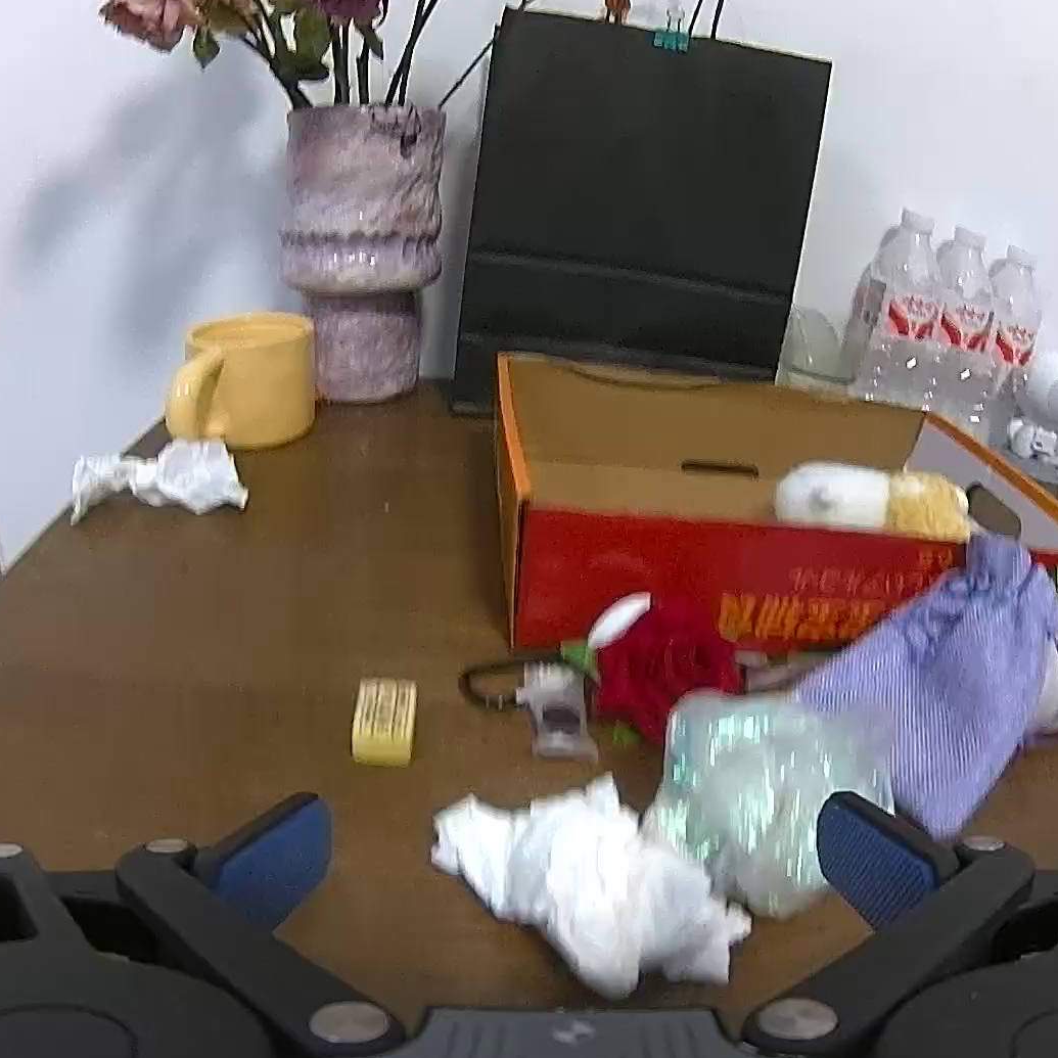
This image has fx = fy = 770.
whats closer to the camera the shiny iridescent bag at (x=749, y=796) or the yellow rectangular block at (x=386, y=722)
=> The shiny iridescent bag.
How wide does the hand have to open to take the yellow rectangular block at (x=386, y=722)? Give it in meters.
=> 0.02 meters.
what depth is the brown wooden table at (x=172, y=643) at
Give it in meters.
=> 0.31 meters.
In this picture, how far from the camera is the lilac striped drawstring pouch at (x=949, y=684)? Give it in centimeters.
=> 30 centimeters.
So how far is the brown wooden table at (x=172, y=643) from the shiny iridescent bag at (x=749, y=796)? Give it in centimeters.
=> 25 centimeters.
